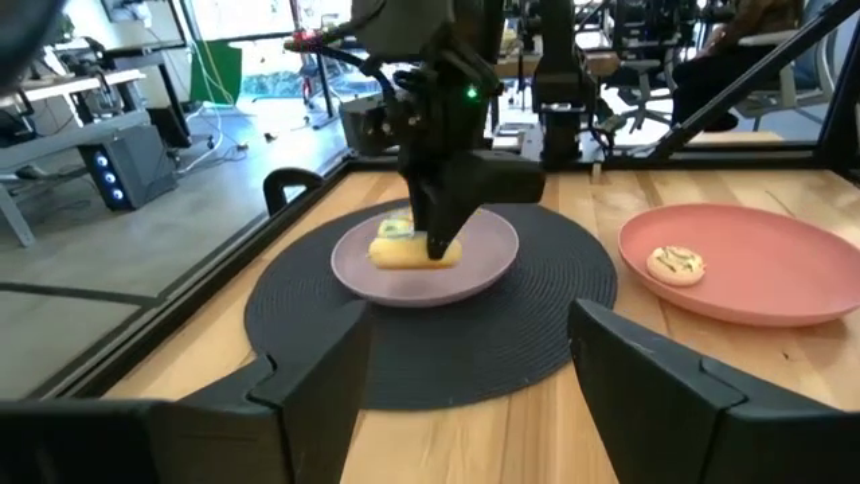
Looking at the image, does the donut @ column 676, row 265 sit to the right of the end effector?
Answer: Yes
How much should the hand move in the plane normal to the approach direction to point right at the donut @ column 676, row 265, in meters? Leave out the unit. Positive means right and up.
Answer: [0.213, -0.096]
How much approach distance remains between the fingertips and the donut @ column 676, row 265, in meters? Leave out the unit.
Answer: 0.272
